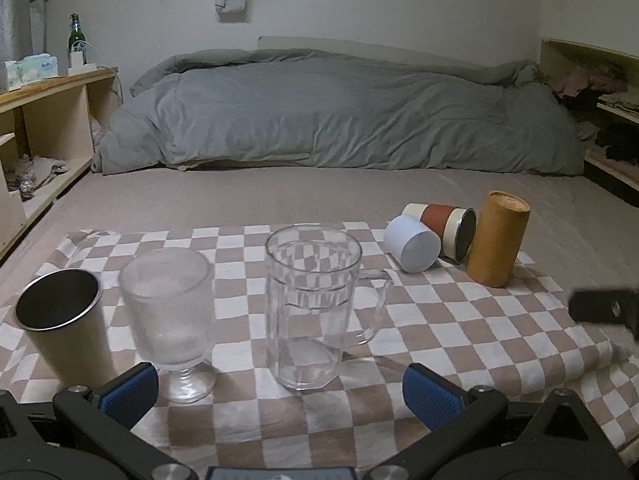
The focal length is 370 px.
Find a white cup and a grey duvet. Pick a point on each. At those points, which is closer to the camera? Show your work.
White cup: at (409, 240), depth ≈ 45.8 cm
Grey duvet: at (221, 106), depth ≈ 102.0 cm
Compare the depths: 45.8 < 102.0
Answer: white cup
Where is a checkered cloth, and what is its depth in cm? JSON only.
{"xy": [514, 339], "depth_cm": 37.3}
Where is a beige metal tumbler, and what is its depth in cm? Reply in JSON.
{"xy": [58, 310], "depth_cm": 29.4}
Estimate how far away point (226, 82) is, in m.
1.08
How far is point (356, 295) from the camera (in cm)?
44.4
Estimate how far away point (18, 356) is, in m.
0.36
